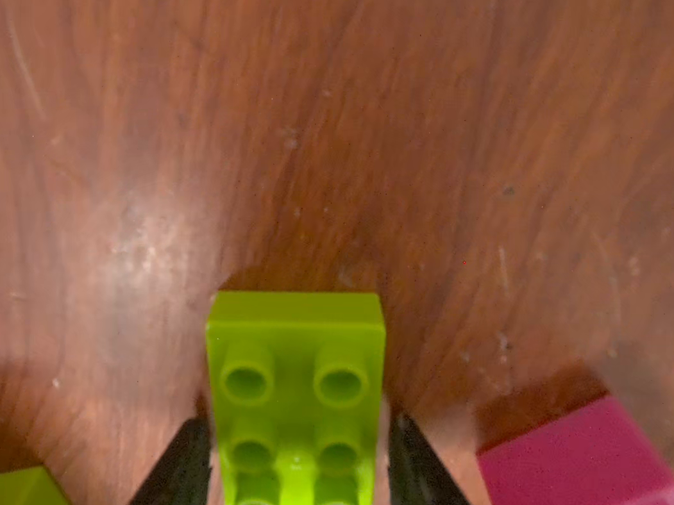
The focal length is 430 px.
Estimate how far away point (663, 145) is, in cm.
7.1
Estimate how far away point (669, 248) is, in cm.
7.8
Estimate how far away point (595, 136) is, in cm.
7.1
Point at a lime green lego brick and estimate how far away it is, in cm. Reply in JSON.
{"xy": [294, 346], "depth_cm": 7.6}
